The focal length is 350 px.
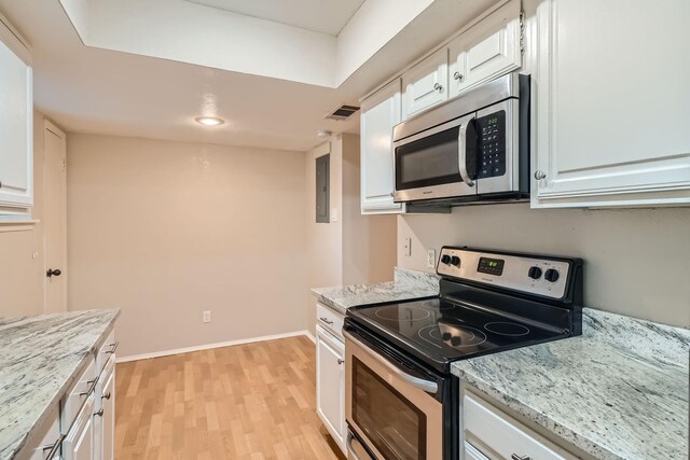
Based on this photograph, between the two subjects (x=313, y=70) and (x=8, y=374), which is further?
(x=313, y=70)

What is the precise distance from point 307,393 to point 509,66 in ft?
8.24

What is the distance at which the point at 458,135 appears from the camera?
1.37m

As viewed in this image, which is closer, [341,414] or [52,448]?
[52,448]

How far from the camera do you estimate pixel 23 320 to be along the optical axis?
5.45ft

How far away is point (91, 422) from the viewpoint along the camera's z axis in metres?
1.35

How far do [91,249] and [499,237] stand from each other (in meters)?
3.46

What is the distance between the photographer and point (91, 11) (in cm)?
157

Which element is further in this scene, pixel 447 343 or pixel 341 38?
pixel 341 38

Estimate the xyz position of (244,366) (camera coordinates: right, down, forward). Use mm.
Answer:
(-924, 1256, 3219)

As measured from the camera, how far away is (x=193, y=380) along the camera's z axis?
2951mm

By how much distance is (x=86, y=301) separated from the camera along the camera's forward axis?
324 centimetres

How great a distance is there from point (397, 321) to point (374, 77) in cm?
132

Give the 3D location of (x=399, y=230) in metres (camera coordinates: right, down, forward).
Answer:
(0.37, 0.00, 2.40)

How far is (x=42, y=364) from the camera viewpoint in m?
1.17

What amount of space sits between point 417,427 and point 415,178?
104cm

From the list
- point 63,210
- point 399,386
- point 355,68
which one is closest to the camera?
point 399,386

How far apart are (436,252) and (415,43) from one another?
112cm

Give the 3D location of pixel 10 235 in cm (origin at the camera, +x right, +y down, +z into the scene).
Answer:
(-204, 3, 214)

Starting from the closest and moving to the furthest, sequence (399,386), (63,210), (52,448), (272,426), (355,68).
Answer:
(52,448) → (399,386) → (355,68) → (272,426) → (63,210)

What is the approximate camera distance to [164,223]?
11.5ft

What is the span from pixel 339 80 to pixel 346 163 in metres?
1.24

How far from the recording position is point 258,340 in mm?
3881
